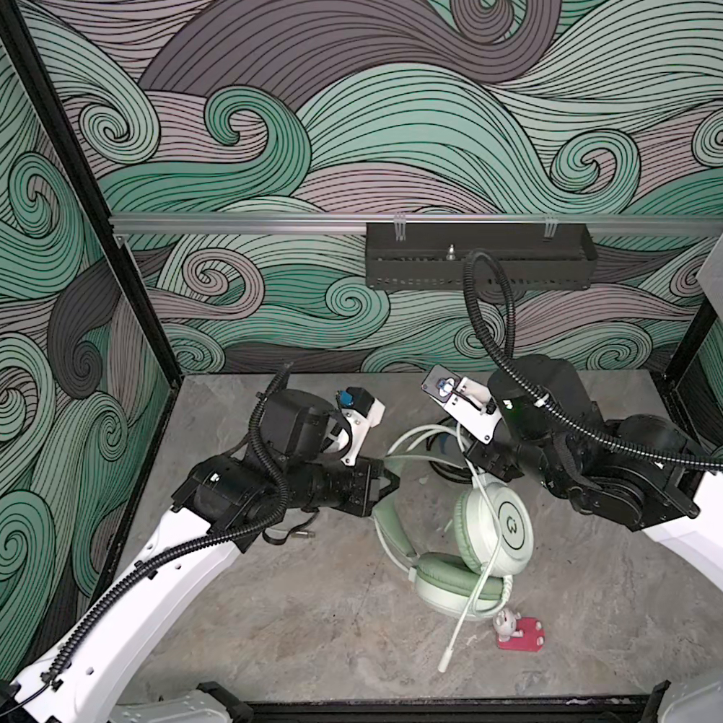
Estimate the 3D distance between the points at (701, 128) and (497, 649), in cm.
92.3
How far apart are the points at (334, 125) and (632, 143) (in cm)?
50.6
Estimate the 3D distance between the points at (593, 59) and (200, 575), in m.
0.901
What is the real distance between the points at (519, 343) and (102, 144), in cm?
90.4
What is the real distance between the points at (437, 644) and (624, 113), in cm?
92.4
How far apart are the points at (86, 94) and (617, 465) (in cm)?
96.0
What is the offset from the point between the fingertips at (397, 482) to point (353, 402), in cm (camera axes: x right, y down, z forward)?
-5.2, -10.4, -7.3
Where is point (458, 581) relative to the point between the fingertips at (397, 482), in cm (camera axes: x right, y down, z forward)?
6.5, 8.4, -15.4
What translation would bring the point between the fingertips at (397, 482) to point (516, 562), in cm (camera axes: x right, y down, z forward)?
12.5, 6.4, -15.6
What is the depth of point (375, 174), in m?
0.918
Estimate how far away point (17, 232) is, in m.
0.780
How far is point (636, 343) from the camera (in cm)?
124.1
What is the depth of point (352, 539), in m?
0.973
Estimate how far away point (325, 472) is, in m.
0.584
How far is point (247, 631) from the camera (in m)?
0.860
